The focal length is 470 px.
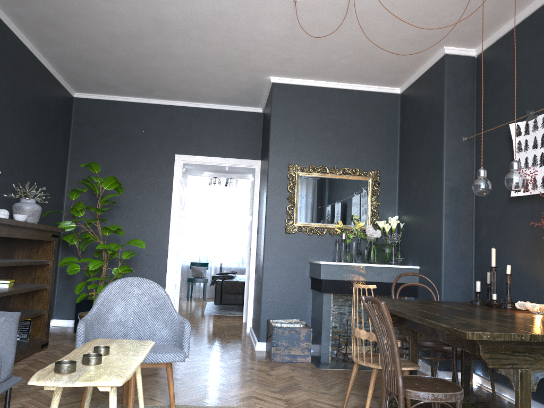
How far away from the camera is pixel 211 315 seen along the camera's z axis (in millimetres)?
7618

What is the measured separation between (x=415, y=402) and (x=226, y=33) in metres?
3.43

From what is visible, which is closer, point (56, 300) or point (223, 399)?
point (223, 399)

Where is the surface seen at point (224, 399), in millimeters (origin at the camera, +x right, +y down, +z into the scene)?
(-323, 1290, 3237)

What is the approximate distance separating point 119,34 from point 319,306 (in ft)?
10.7

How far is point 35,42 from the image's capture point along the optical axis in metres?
4.71

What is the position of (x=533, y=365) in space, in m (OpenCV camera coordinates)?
(1.17, 0.69, 2.11)

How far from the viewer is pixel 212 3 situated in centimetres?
381

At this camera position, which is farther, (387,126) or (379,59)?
(387,126)

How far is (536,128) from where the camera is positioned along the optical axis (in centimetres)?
334

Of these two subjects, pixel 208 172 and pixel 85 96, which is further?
pixel 208 172

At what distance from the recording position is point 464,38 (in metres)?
4.17

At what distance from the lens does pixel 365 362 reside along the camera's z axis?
288 centimetres

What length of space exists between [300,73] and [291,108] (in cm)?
39

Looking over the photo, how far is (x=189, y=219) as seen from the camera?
1071cm

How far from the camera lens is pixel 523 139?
11.4 feet

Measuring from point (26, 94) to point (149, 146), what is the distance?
5.68 ft

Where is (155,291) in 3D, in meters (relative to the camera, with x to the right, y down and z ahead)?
(-0.76, 0.52, 3.07)

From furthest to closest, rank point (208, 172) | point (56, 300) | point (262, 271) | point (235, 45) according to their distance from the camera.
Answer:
point (208, 172) > point (56, 300) > point (262, 271) > point (235, 45)

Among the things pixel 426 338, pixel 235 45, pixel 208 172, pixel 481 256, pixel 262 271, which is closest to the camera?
pixel 426 338

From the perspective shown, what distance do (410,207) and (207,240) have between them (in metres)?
6.44

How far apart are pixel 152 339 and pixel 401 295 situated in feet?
8.58

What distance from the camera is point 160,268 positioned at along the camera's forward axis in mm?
6101
